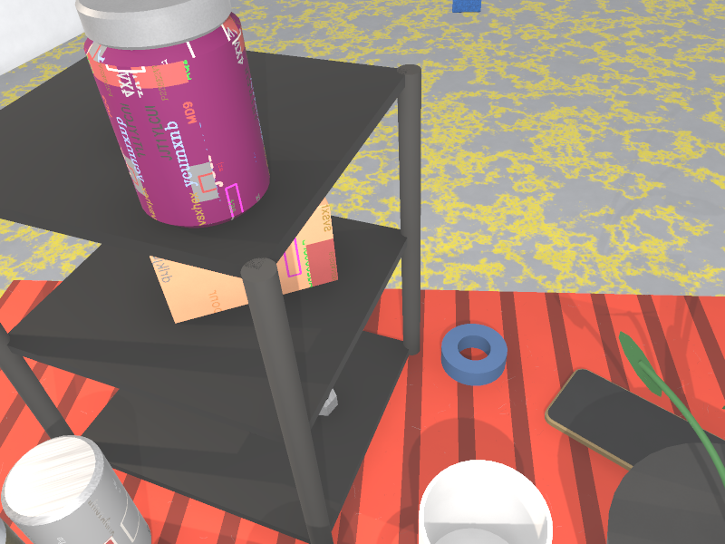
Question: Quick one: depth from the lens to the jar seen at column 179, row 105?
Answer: approximately 10.5 inches

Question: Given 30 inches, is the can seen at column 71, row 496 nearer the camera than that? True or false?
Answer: true

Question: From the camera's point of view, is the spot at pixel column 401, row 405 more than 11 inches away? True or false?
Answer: true

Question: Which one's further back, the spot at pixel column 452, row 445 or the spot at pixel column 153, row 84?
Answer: the spot at pixel column 452, row 445

